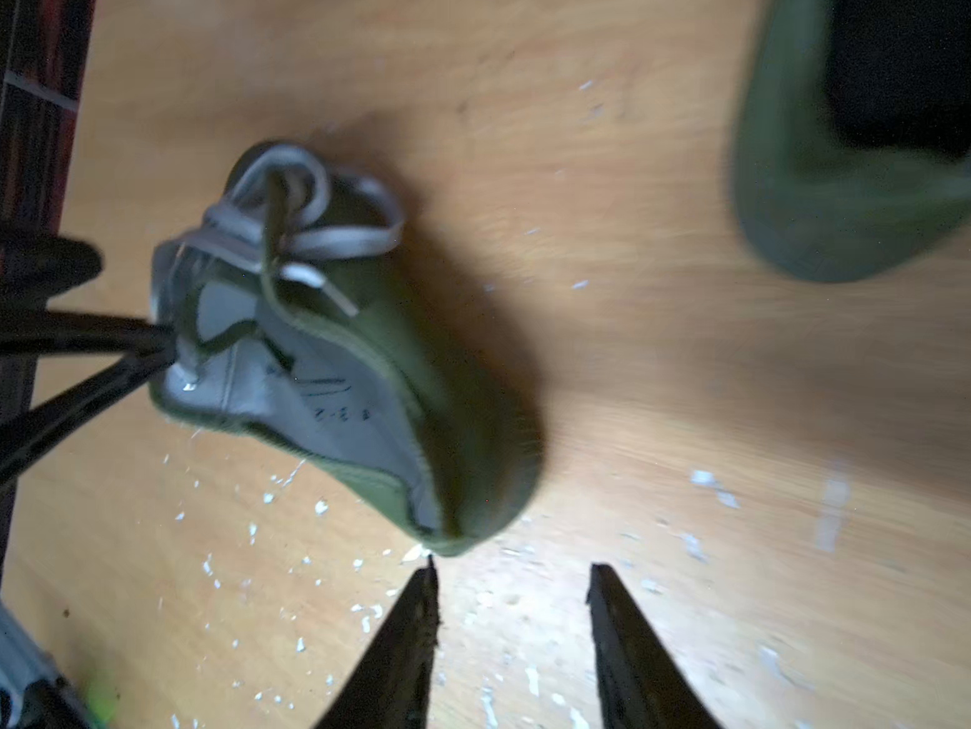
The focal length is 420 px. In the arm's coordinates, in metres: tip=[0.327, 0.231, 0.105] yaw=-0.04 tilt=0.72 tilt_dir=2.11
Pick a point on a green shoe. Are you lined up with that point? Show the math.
Green shoe: at (322, 365)
Where the gripper would land if lowered straight down: (600, 504)
Gap right in the picture ≈ -0.109 m
Gap up in the picture ≈ 0.055 m
Picture right, in the arm's axes = (cos(yaw), sin(yaw)) = (cos(-0.04), sin(-0.04)) = (0.999, -0.040)
Picture up, in the arm's axes = (-sin(yaw), cos(yaw)) = (0.040, 0.999)
Move = gap right × picture right + gap up × picture up = -0.109 × (0.999, -0.040) + 0.055 × (0.040, 0.999) = (-0.107, 0.059) m
New position = tip + move = (0.327, 0.231) + (-0.107, 0.059) = (0.220, 0.290) m
Length of the move = √((-0.107)² + 0.059²) = 0.122 m
Lined up (within 0.02 m)? 0.122 ≥ 0.02, so no
